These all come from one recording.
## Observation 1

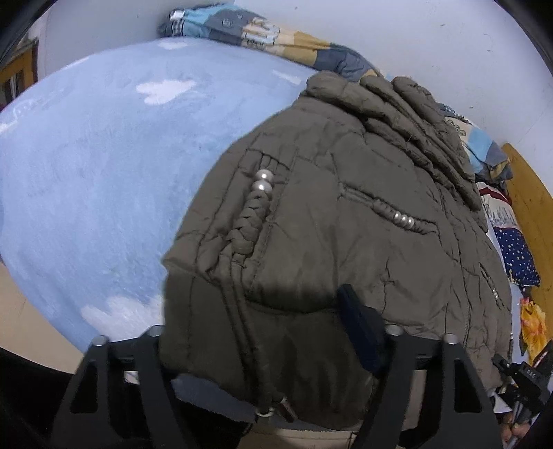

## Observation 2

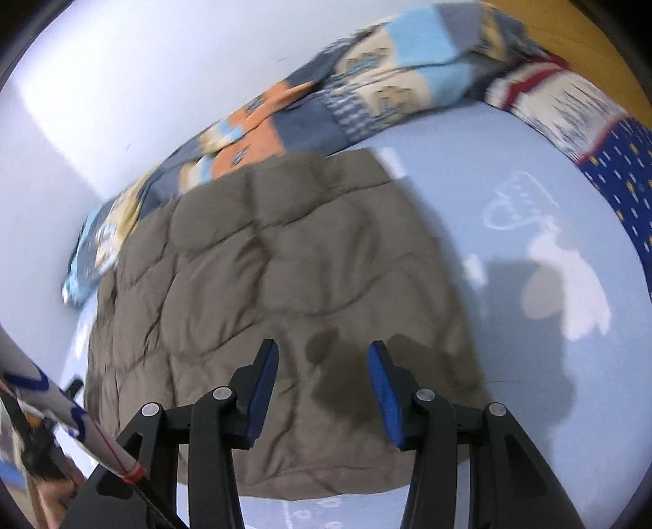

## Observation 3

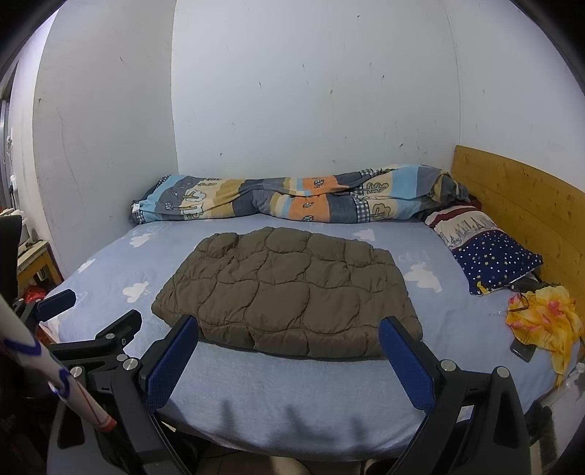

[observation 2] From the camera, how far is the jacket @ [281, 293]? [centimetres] 16.8 cm, roughly.
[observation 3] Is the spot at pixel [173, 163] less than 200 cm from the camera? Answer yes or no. yes
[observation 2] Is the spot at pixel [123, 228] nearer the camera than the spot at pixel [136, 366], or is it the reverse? It's the spot at pixel [136, 366].
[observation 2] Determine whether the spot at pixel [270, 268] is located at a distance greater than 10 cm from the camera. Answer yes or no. yes
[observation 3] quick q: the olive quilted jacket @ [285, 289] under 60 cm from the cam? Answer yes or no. yes
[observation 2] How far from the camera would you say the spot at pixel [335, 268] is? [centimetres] Approximately 17.3 cm.
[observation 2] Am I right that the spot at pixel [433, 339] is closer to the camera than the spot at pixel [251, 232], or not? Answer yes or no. yes
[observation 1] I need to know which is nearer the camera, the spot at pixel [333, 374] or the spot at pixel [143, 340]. The spot at pixel [143, 340] sits closer.
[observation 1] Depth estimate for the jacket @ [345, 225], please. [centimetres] That's 13.1 cm.
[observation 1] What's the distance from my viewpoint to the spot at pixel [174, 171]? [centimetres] Around 14.7 cm.
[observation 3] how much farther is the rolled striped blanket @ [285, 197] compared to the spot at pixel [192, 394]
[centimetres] 65.2 cm behind.
